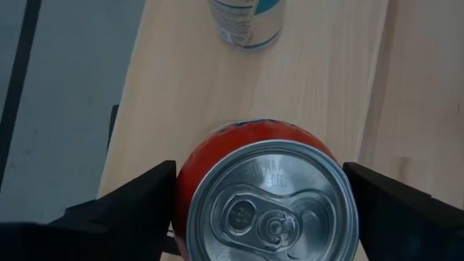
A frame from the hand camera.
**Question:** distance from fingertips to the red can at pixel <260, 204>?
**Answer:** 0.9 in in a straight line.

